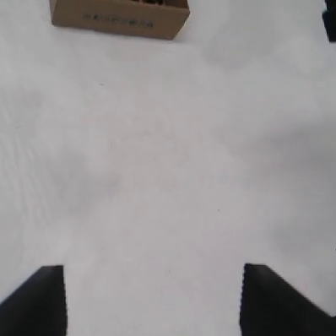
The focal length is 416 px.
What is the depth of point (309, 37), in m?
0.59
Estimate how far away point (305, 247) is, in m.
0.49
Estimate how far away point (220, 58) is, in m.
0.53
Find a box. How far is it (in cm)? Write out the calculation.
Location: (120, 15)
Opposite edges: (51, 19), (186, 19)
Span in the image = 186 − 51 = 135 px
Actual span ≈ 14.7 cm
Depth = focal length × actual span ÷ span in the image = 416 × 14.7 ÷ 135 = 45.3 cm
